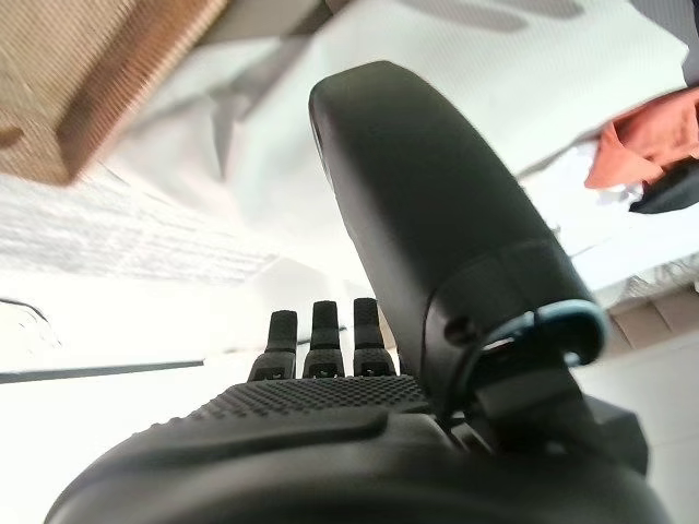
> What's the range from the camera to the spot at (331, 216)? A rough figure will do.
Close to 429 millimetres.
